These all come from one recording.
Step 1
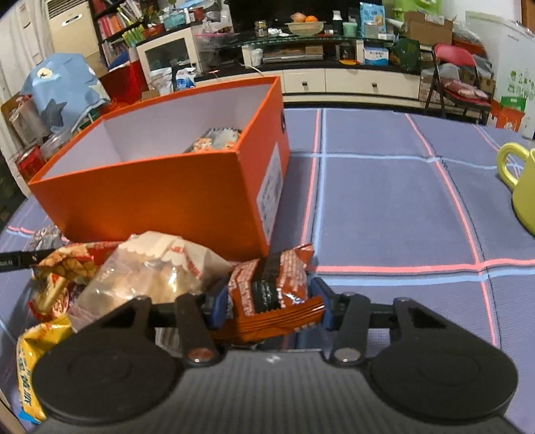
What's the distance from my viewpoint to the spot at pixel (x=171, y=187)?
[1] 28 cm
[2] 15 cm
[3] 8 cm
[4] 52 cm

2

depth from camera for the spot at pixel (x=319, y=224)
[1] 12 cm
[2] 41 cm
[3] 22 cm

3

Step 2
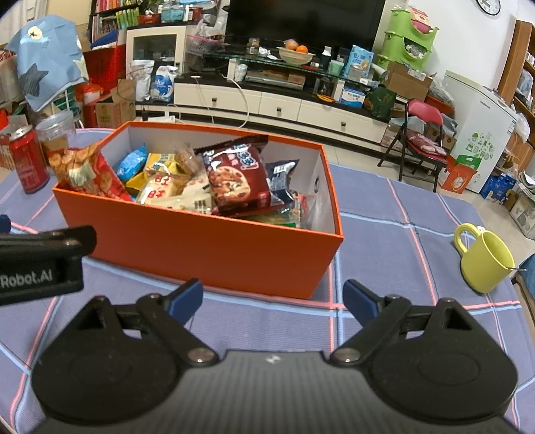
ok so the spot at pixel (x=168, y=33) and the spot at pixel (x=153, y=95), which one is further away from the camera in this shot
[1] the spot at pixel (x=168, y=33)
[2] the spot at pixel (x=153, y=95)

2

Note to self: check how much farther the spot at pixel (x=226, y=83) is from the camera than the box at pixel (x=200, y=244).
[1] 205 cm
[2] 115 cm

2

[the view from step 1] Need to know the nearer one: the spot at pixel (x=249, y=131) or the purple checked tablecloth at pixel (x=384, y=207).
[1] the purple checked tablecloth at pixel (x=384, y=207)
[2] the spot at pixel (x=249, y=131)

2

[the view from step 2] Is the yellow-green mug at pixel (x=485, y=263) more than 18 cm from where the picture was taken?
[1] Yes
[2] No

1

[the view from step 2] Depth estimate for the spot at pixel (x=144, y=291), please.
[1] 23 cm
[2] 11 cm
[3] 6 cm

1

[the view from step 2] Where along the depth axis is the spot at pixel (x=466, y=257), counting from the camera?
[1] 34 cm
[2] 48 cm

1

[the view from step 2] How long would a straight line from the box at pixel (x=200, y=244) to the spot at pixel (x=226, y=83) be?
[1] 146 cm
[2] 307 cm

1

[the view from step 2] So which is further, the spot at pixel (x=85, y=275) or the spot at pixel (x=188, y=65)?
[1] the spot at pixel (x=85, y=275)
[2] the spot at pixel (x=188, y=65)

2

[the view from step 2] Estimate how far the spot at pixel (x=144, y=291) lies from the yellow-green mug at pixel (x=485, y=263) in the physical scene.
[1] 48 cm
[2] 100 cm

1

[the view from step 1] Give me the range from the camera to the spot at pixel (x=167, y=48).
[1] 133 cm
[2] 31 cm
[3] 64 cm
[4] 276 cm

1

